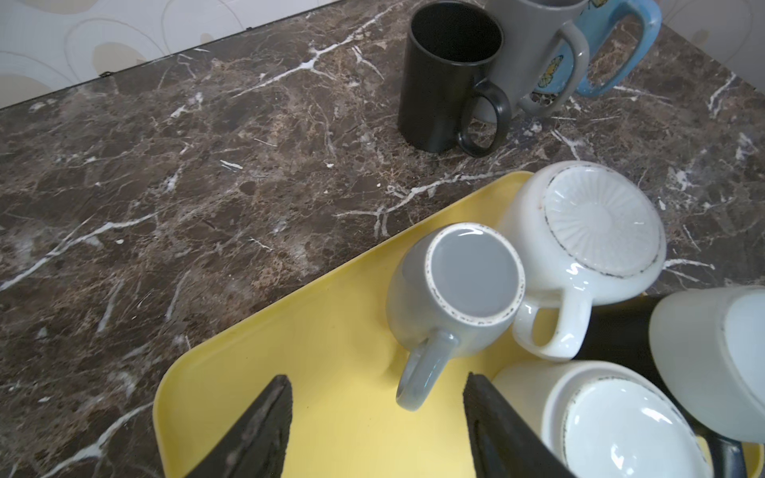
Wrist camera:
Input: Turn this photo upside down. Is the black mug at (455, 38) then to the left or right of the gripper?
Output: Left.
Input: In the camera's view, which way, right or left, should the blue butterfly mug at (561, 65) be pushed to move it toward the gripper?
Output: Left.
Input: A laser rangefinder at the camera fires one pulse that strikes both the tall grey mug at (458, 283) and the black mug at (455, 38). Does the reflection off the tall grey mug at (458, 283) come back later?
Output: No.
